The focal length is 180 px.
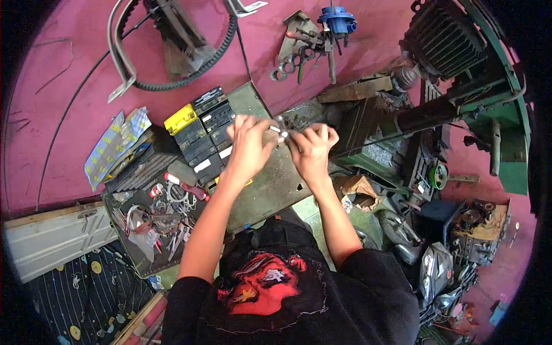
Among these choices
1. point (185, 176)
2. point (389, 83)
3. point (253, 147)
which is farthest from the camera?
point (389, 83)

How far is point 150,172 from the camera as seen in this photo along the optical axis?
571mm

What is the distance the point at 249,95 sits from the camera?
2.080ft

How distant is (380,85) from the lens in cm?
93.2

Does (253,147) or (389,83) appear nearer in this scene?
(253,147)

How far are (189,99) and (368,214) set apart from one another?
1.56 meters

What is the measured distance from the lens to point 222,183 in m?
0.32

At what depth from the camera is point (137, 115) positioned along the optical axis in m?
0.36

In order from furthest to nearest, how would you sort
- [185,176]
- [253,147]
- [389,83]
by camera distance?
[389,83] → [185,176] → [253,147]

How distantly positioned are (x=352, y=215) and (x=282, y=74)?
1372mm

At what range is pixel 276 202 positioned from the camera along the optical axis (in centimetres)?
64.4

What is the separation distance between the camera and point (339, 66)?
861 millimetres

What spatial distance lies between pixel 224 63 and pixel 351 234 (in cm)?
68.8

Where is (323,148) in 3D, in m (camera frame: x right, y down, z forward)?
(0.106, -0.051, 0.346)

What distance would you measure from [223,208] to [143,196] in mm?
598

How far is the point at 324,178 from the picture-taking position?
386 millimetres

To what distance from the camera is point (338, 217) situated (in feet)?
1.22

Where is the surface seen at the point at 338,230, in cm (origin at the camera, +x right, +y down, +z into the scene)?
(15.5, 13.2, 37.1)

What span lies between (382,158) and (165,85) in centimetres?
101.6

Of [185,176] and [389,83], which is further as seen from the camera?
[389,83]

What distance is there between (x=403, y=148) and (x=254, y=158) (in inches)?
33.90

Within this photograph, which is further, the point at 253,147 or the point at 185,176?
the point at 185,176

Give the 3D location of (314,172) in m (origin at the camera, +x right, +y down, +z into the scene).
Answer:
(0.091, -0.001, 0.364)
